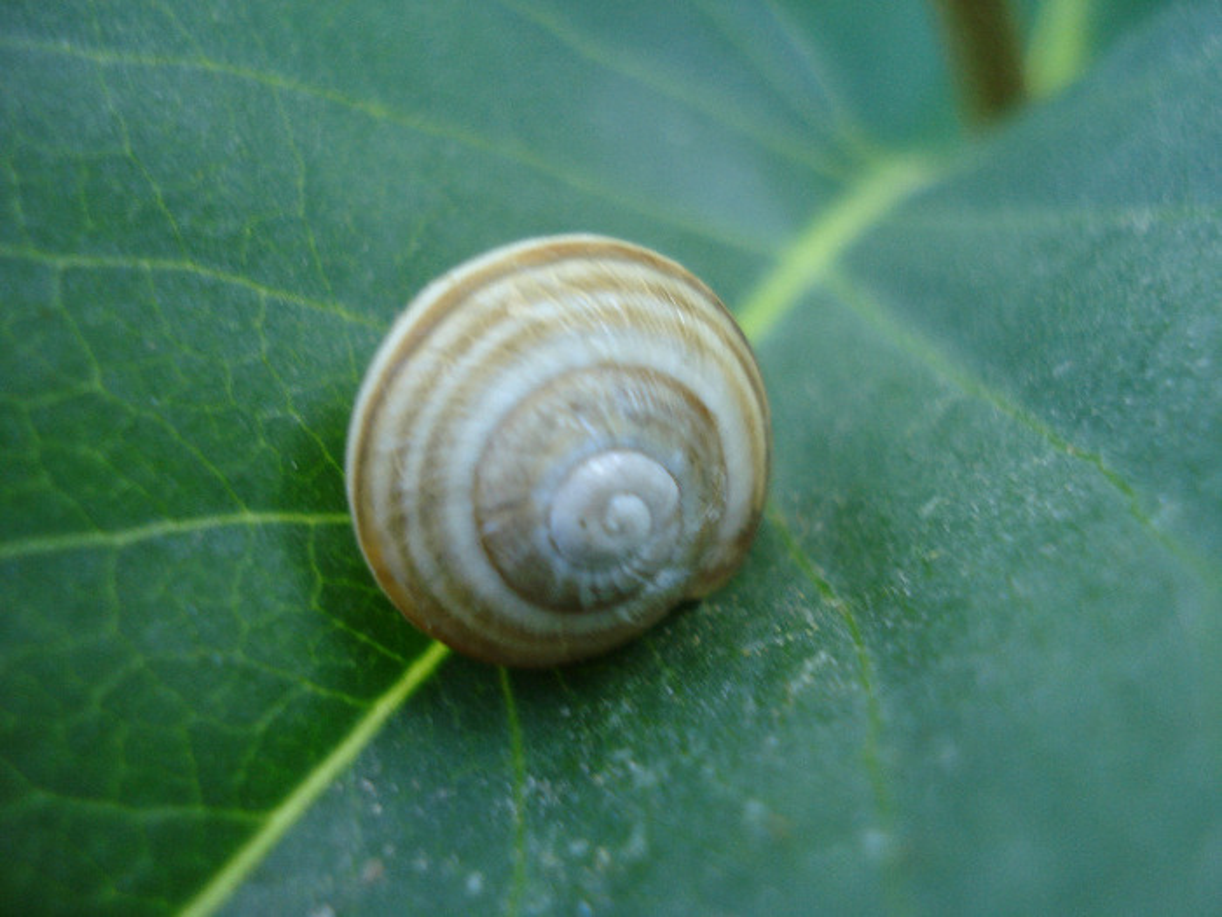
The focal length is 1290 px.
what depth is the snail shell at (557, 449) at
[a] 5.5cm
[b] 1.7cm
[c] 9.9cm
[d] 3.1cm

a

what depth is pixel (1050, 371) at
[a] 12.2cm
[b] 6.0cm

b

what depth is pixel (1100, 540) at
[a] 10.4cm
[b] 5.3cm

b

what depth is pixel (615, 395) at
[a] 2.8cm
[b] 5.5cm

b

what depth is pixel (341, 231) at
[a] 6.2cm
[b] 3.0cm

a

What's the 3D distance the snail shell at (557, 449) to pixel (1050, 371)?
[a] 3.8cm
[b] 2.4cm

b

